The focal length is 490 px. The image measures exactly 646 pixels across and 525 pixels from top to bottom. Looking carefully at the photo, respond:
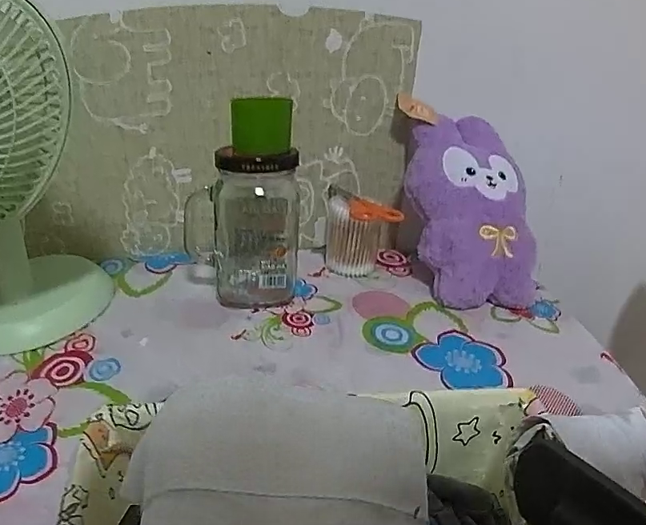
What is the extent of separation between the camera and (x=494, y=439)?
0.691ft

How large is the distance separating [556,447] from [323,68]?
491 millimetres

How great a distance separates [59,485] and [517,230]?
18.24 inches

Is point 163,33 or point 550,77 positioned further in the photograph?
point 550,77

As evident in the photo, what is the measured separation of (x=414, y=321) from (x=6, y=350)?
14.52 inches

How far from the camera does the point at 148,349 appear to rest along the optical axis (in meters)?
0.381

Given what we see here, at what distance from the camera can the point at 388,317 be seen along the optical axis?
45.1 cm

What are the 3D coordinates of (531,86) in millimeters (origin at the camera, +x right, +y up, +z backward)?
(260, 236, -559)

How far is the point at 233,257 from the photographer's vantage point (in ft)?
1.396

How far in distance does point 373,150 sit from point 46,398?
42.4cm

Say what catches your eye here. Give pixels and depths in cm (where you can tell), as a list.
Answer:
- cotton-swab jar (351,233): 50.3 cm
- glass jar mug (253,237)
- yellow-green cartoon-print fabric box (467,429): 20.4 cm
- purple plush (475,213): 47.7 cm
- folded white towel (282,469): 9.5 cm

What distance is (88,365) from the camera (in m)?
0.355

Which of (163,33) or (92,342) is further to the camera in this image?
(163,33)

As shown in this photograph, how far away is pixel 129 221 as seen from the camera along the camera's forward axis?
534mm

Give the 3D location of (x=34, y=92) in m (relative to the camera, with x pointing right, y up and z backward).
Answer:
(-0.185, 0.126, -0.278)

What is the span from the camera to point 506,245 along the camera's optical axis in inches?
18.72

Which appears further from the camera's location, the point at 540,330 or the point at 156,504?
the point at 540,330

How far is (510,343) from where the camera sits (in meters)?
0.431
